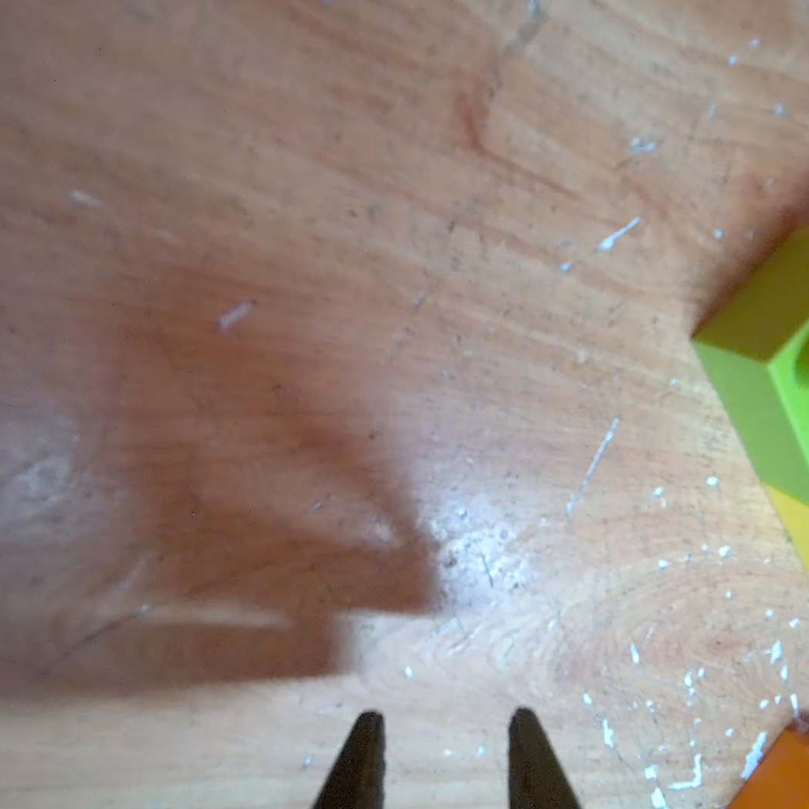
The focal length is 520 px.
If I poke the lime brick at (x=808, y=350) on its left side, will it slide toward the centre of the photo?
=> no
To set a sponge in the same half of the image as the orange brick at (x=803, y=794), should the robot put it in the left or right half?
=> right
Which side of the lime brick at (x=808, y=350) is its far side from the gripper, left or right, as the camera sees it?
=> right
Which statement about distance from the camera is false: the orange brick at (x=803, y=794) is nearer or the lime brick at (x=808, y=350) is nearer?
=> the orange brick is nearer
